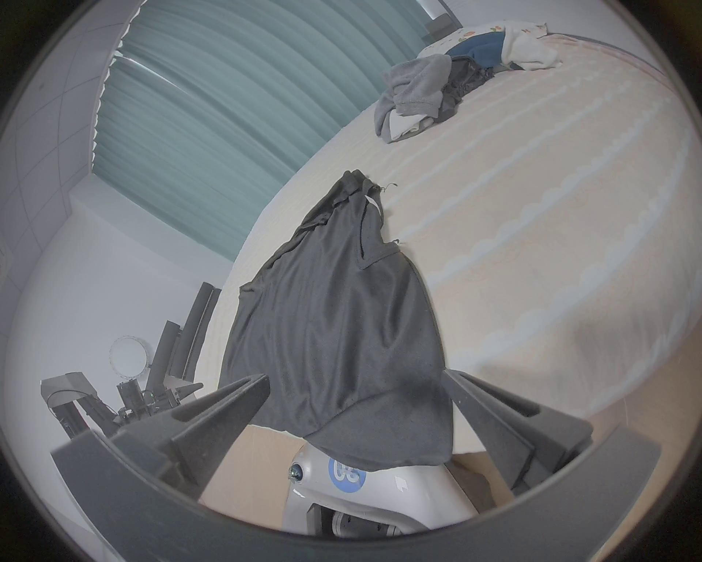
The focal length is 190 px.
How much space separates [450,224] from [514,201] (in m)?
0.069

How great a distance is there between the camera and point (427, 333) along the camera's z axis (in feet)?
0.477

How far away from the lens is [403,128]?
0.314 metres

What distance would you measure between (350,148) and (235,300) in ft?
2.347

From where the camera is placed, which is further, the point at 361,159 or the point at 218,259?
the point at 218,259

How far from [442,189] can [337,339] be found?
0.221m

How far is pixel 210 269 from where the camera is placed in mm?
2142

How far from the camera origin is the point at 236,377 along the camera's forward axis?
14.30 inches

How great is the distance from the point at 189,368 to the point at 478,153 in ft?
8.467

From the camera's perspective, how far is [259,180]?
5.176 feet

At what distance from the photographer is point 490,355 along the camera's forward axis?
109 mm

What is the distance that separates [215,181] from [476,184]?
219.1 centimetres

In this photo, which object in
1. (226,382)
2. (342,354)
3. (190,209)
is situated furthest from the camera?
(190,209)

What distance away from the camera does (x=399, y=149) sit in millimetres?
332

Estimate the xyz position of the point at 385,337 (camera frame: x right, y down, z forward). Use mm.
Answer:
(31, 51, 168)

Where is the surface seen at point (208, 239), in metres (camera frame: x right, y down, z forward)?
(-1.865, -0.543, 2.074)

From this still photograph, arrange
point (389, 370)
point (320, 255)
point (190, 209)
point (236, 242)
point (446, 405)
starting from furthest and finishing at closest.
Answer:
point (236, 242) > point (190, 209) > point (320, 255) > point (389, 370) > point (446, 405)

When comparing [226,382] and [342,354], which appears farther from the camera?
[226,382]

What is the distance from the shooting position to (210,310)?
1960 millimetres

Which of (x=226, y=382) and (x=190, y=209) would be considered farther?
(x=190, y=209)

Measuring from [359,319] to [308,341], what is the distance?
84mm

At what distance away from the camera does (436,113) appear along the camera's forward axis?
0.264m

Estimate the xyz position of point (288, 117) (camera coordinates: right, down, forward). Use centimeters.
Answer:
(-49.5, -128.6, 115.3)
